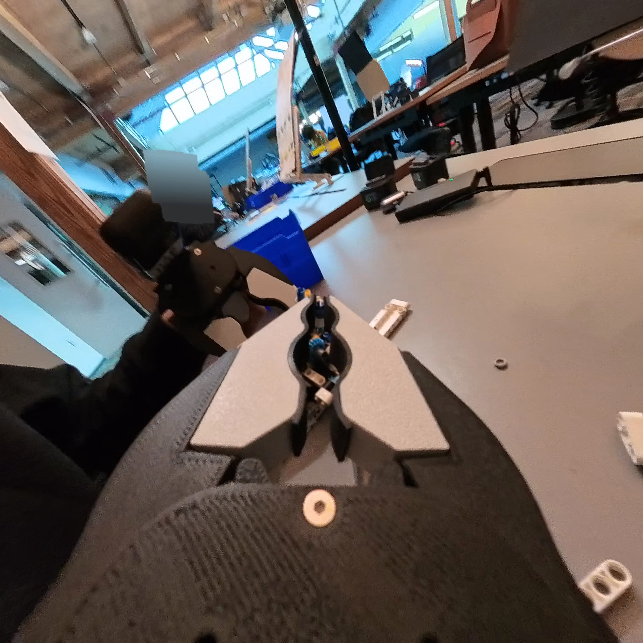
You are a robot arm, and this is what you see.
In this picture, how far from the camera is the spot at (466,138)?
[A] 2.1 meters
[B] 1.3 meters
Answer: A
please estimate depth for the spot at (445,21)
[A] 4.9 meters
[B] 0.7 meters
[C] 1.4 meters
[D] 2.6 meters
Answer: A
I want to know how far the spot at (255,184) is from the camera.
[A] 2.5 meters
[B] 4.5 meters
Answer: A
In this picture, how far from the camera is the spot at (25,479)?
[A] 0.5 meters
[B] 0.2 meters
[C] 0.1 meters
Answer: B
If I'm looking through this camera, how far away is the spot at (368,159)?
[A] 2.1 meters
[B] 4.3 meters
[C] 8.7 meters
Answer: B
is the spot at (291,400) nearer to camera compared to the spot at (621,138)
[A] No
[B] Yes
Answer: B
